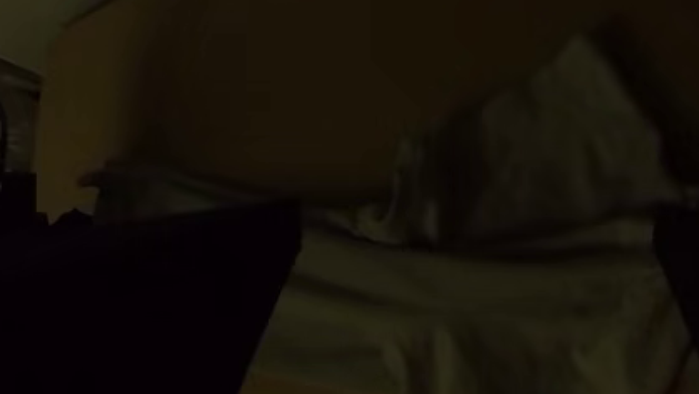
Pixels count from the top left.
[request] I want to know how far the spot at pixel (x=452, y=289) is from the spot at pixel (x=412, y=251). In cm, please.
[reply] Roughly 3.5 cm in a straight line.
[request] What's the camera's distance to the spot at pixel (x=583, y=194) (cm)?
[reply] Approximately 31.8 cm.
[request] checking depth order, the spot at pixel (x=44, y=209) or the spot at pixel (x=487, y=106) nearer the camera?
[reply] The nearer one is the spot at pixel (x=487, y=106).
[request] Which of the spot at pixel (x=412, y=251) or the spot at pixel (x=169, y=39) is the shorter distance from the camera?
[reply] Going with the spot at pixel (x=412, y=251).
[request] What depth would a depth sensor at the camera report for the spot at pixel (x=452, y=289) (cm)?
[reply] 34.9 cm, roughly.
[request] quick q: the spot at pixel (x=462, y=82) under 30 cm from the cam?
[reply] No
